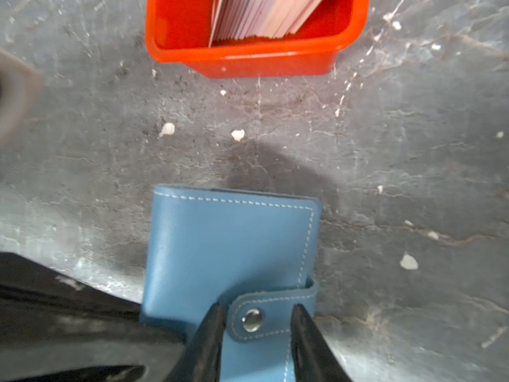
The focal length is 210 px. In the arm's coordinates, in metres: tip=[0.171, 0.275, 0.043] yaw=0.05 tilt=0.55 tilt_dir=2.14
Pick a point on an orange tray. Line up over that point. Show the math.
Orange tray: at (179, 28)
Where the gripper would land: (255, 313)
Offset right in the picture ≈ -0.044 m
Offset up in the picture ≈ 0.130 m
Picture right, in the arm's axes = (cos(yaw), sin(yaw)) = (cos(0.05), sin(0.05)) = (0.999, 0.050)
Picture up, in the arm's axes = (-sin(yaw), cos(yaw)) = (-0.050, 0.999)
Move = offset right × picture right + offset up × picture up = -0.044 × (0.999, 0.050) + 0.130 × (-0.050, 0.999) = (-0.050, 0.128) m
Goal = tip + move = (0.171, 0.275) + (-0.050, 0.128) = (0.121, 0.403) m
Distance to move = √((-0.050)² + 0.128²) = 0.137 m
Lined up before the move (within 0.02 m)? 0.137 ≥ 0.02, so no
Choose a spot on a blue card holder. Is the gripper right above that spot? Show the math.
Blue card holder: at (232, 245)
Where the gripper would land: (255, 313)
Offset right in the picture ≈ -0.007 m
Offset up in the picture ≈ 0.029 m
Picture right, in the arm's axes = (cos(yaw), sin(yaw)) = (cos(0.05), sin(0.05)) = (0.999, 0.050)
Picture up, in the arm's axes = (-sin(yaw), cos(yaw)) = (-0.050, 0.999)
Move = offset right × picture right + offset up × picture up = -0.007 × (0.999, 0.050) + 0.029 × (-0.050, 0.999) = (-0.008, 0.029) m
Goal = tip + move = (0.171, 0.275) + (-0.008, 0.029) = (0.163, 0.304) m
Distance to move = √((-0.008)² + 0.029²) = 0.030 m
Lined up (within 0.02 m)? 0.030 ≥ 0.02, so no
